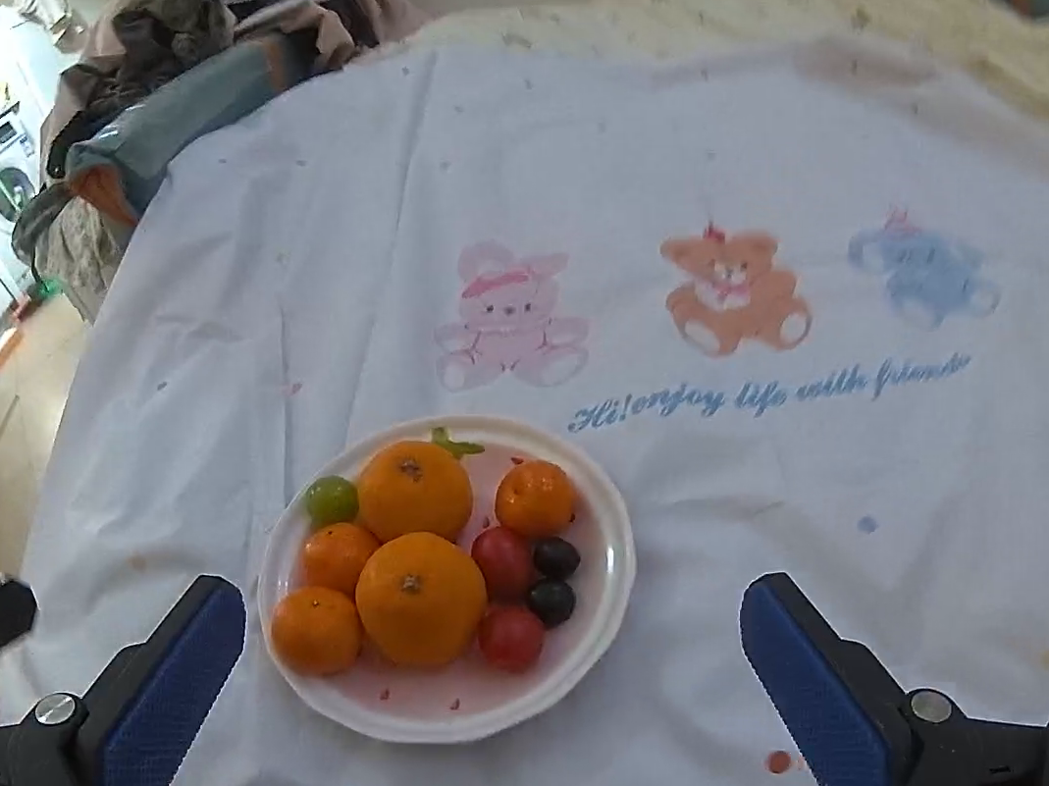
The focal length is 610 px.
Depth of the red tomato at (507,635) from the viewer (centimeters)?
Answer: Around 26.9 cm
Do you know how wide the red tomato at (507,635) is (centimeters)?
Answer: Around 3.1 cm
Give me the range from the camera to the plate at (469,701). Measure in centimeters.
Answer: Around 25.9 cm
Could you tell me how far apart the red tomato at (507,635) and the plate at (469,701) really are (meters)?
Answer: Around 0.037 m
